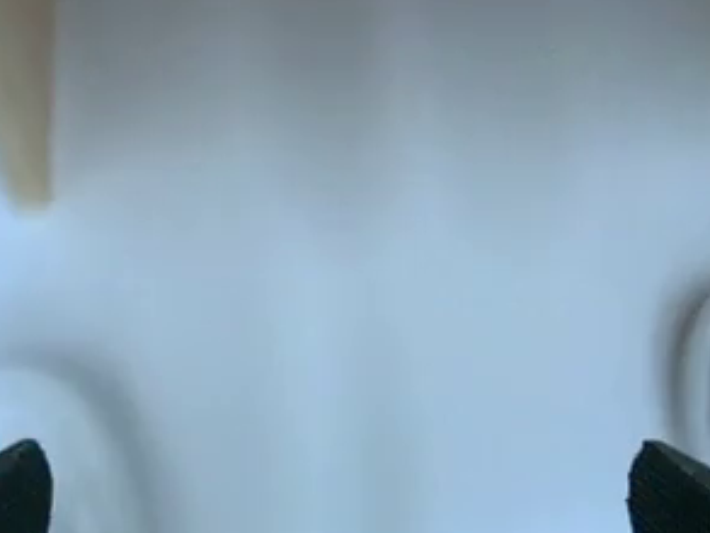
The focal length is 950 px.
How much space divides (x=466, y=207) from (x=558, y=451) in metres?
0.125

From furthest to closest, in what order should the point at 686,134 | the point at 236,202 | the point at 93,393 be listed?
the point at 686,134, the point at 236,202, the point at 93,393

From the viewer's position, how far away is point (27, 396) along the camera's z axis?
369 mm

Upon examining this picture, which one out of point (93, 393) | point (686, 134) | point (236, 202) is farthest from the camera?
point (686, 134)

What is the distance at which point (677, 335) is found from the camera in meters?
0.446

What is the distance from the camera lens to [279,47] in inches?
19.17

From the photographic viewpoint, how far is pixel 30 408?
361mm

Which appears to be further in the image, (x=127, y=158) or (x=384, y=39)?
(x=384, y=39)

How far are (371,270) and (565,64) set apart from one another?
6.32 inches

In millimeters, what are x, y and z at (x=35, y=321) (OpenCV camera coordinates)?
(-138, 24, 411)

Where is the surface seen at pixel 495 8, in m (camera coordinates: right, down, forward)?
(0.074, -0.135, 0.515)

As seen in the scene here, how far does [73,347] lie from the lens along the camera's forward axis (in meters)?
0.408

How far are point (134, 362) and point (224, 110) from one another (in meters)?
0.134

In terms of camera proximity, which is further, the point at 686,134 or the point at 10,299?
the point at 686,134

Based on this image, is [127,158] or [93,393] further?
[127,158]

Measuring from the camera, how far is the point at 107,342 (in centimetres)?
41.1

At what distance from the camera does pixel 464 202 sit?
462 millimetres

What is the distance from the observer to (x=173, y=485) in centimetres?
38.8

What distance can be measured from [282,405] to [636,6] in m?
0.296

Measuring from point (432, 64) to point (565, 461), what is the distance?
0.211 meters

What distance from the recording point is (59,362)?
40.4 centimetres

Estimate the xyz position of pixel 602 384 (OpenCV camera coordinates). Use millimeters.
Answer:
(113, 54, 431)

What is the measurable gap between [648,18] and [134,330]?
320 millimetres
